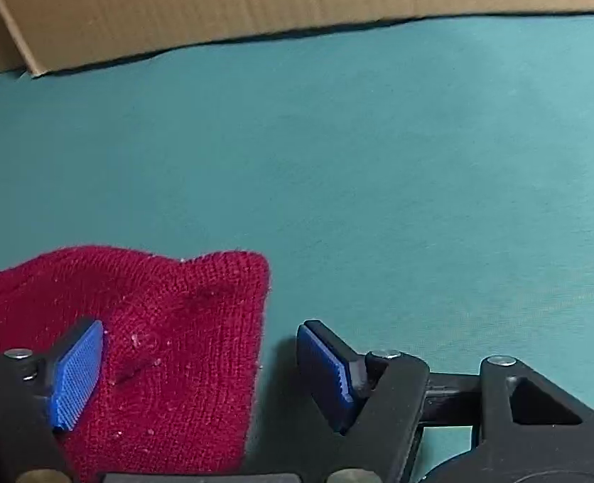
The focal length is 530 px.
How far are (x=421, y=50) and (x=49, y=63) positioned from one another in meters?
0.27

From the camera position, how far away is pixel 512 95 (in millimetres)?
238

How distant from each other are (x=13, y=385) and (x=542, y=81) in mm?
255

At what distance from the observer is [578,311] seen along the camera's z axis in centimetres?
17.7

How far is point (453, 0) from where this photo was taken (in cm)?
26.2

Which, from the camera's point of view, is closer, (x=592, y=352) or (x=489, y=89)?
(x=592, y=352)

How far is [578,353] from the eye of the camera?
6.67 inches

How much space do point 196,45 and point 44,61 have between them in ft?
0.43

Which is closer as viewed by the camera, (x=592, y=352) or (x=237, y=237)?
(x=592, y=352)

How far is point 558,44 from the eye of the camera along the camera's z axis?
0.24 m

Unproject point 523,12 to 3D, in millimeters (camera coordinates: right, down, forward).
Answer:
(131, -123, 259)

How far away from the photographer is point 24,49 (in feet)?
1.12

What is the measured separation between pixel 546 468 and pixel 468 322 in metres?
0.13

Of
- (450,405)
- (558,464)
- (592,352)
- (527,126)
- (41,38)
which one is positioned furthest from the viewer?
(41,38)

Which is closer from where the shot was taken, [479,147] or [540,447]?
[540,447]

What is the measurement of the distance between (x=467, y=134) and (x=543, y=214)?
54 millimetres

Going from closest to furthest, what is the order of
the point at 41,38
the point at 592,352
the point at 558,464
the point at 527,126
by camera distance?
the point at 558,464, the point at 592,352, the point at 527,126, the point at 41,38

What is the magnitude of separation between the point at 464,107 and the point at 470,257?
0.270 ft

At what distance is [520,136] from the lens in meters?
0.23

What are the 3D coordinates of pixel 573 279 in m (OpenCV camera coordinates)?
(0.107, 0.015, 0.184)

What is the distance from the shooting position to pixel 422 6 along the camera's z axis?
26.8cm

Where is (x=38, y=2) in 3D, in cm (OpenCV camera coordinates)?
(-17.3, -16.6, 30.8)

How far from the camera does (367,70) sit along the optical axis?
0.877ft
